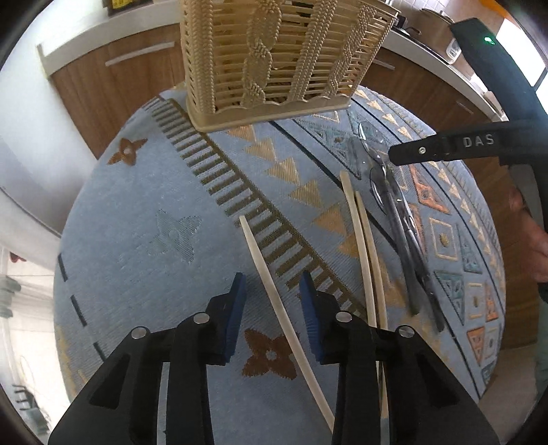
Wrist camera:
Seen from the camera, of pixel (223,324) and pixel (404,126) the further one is pixel (404,126).
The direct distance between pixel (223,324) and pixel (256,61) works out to 166 millimetres.
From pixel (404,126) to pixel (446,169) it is 88 millimetres.
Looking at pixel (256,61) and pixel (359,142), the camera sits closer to pixel (256,61).
